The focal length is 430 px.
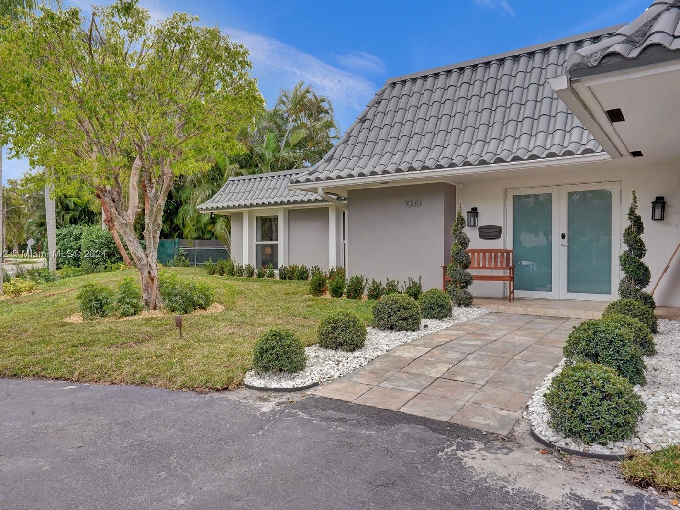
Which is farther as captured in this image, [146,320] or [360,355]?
[146,320]

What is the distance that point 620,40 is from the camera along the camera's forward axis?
3.38m

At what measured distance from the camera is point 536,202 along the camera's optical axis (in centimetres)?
826

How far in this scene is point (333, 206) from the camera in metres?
12.4

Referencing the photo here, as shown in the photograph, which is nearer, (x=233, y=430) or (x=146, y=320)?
(x=233, y=430)

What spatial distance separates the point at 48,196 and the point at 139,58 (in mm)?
11032

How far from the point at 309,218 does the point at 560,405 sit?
35.2ft

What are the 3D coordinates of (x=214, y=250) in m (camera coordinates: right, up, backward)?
(-5.48, 0.20, -18.64)

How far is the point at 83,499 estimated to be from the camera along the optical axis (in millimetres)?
2225

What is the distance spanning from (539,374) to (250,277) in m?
10.8

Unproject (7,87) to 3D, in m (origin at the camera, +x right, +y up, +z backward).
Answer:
(-4.66, 2.34, -5.97)

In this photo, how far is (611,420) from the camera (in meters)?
2.64

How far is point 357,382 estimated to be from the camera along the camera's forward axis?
395 cm

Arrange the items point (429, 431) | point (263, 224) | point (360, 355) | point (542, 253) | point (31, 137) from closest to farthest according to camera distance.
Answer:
point (429, 431)
point (360, 355)
point (31, 137)
point (542, 253)
point (263, 224)

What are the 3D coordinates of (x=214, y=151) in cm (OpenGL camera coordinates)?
(-228, 187, -777)

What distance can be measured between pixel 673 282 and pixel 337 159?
6563 millimetres

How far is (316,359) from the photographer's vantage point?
15.1ft

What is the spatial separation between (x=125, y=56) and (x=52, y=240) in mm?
11699

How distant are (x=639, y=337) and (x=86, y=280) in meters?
13.2

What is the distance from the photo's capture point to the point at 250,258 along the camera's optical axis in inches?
564

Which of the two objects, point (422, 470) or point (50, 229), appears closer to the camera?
point (422, 470)

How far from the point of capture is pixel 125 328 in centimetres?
620

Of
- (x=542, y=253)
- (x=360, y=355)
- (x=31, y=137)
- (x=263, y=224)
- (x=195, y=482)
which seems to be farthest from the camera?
(x=263, y=224)
